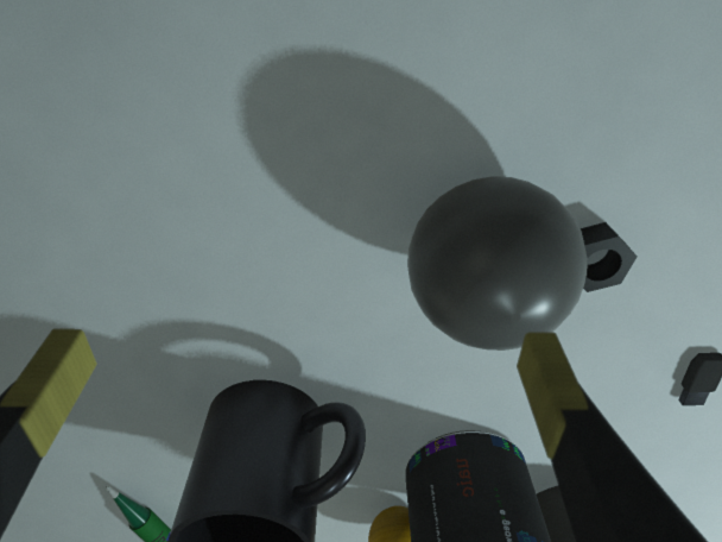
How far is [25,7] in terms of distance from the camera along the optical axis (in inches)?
7.05

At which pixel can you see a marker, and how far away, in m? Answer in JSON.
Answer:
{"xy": [143, 522], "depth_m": 0.332}

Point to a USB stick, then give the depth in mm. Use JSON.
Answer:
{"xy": [702, 378], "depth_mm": 270}

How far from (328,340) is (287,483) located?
70 millimetres

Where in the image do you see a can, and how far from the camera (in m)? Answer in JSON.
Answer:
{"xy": [473, 498], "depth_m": 0.263}

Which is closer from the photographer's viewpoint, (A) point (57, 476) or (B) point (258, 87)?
(B) point (258, 87)

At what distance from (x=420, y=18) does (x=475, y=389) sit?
0.191m

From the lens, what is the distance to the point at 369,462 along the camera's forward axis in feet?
1.047

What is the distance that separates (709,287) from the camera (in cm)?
24.7

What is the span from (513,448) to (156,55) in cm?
26.9

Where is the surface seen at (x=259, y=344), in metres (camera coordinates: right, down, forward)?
(-0.053, 0.038, 0.265)

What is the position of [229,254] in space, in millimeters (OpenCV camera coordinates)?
(-60, -7, 235)

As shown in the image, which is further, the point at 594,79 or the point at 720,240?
the point at 720,240

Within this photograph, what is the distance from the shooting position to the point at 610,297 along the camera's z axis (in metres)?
0.250

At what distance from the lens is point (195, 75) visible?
19.2 centimetres

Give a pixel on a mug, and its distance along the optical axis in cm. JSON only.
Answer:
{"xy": [263, 472], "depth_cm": 23.3}

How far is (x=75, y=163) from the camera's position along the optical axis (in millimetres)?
211

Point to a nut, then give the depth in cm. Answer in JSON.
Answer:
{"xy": [610, 262], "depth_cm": 23.1}

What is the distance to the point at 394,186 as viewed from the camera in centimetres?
21.7

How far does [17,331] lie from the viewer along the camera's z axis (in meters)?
0.259

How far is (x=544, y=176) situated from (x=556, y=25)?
0.058 meters

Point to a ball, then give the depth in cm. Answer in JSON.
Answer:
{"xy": [496, 263], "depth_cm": 16.7}

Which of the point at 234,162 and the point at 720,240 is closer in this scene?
the point at 234,162
